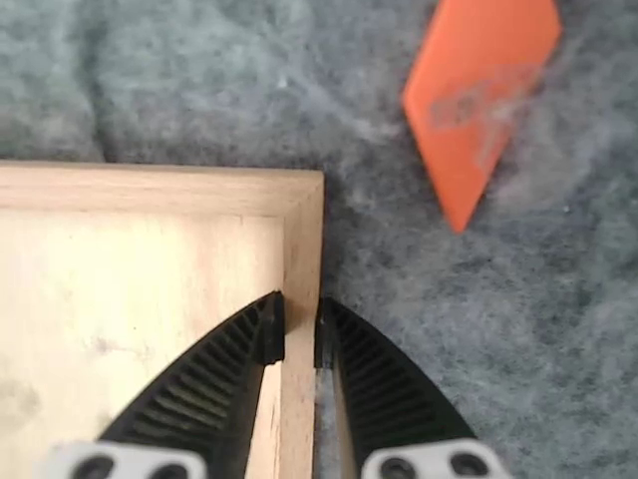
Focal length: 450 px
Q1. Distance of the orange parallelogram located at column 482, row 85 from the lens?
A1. 0.098 m.

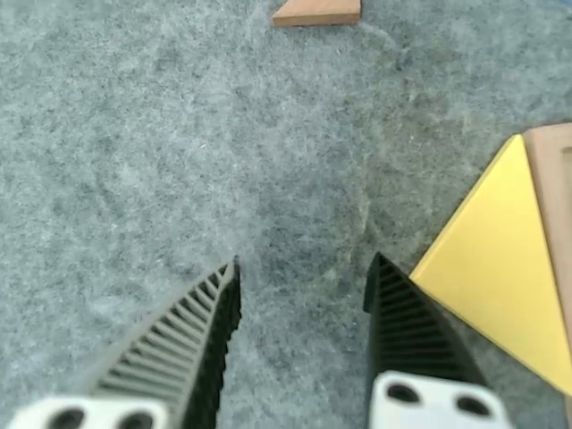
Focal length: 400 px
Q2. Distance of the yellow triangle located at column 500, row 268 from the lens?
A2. 0.139 m.

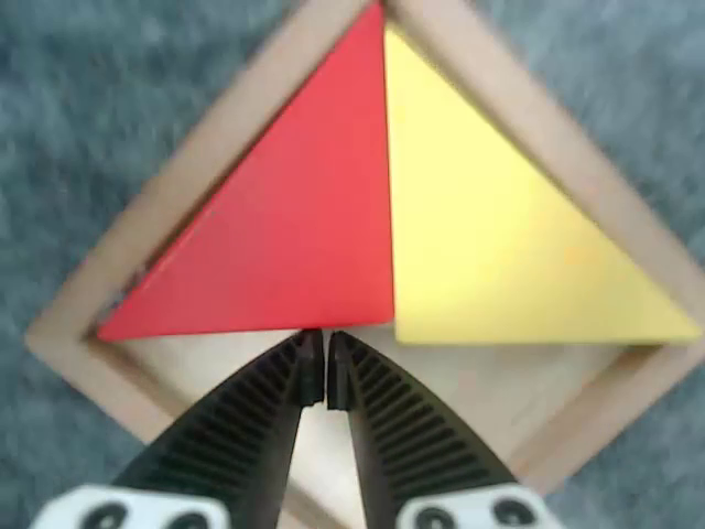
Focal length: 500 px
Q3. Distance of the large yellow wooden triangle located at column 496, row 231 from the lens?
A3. 0.115 m.

